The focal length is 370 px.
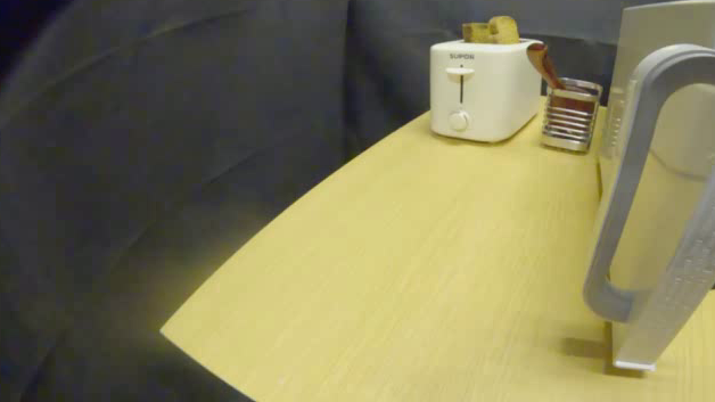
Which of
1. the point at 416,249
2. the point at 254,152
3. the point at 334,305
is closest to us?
the point at 334,305

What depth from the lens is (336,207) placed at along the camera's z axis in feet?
1.357

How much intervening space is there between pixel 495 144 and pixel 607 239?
0.408 m

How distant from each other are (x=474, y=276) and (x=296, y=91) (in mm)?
668

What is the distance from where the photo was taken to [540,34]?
0.706 metres

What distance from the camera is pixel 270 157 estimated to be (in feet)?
2.556

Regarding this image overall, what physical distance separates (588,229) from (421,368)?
0.234 m

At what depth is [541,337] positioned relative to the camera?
0.690ft

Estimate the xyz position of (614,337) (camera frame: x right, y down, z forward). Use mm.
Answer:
(160, 96, 172)

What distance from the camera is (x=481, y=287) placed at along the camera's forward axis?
266 millimetres

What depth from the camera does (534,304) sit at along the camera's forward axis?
239mm

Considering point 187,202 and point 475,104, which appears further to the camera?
point 187,202

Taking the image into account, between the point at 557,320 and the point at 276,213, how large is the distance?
68.7 cm

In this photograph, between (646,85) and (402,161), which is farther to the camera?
(402,161)

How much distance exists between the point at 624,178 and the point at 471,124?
40.3cm

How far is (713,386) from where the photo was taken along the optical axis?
0.122 meters

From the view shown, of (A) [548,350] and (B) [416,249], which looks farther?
(B) [416,249]

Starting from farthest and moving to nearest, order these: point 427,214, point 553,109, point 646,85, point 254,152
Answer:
1. point 254,152
2. point 553,109
3. point 427,214
4. point 646,85

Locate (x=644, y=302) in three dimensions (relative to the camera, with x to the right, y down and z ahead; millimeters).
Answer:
(139, 53, 130)

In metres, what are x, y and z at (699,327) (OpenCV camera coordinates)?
(0.256, 0.101, 0.168)

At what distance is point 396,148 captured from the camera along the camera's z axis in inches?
21.27

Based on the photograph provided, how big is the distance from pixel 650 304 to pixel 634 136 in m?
0.097

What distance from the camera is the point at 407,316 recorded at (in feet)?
0.843
